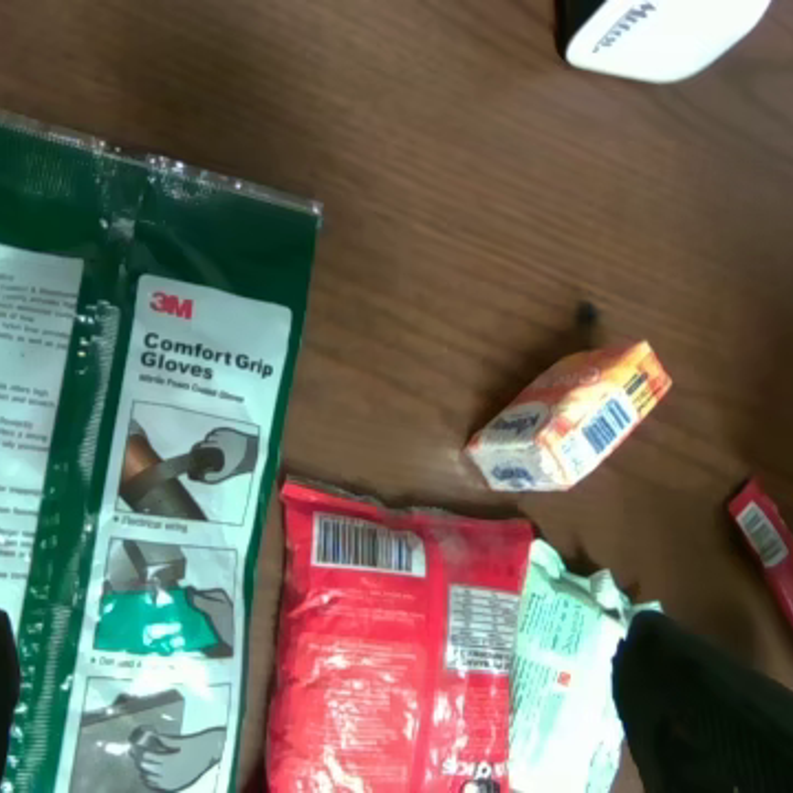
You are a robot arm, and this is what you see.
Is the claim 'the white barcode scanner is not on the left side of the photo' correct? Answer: Yes.
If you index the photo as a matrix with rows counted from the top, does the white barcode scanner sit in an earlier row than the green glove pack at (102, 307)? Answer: Yes.
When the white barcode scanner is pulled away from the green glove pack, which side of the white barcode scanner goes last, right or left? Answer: Left.
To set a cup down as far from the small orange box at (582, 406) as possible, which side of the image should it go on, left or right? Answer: Left.
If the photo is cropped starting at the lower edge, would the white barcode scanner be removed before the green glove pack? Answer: No.
